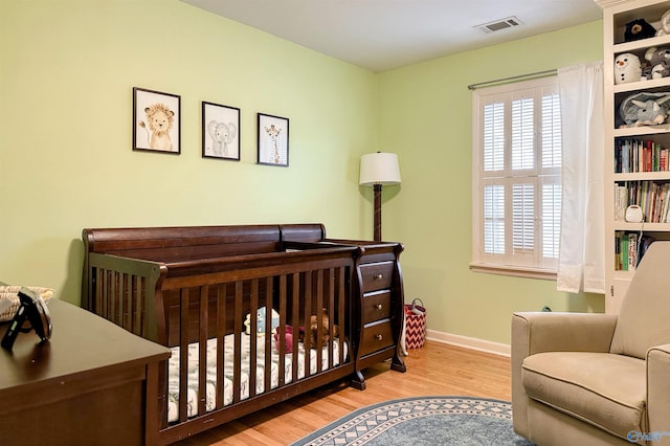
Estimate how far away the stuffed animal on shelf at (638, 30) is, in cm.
261.1
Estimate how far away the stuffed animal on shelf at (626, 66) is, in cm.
258.8
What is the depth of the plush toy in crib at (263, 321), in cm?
287.7
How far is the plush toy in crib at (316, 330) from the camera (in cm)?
270.1
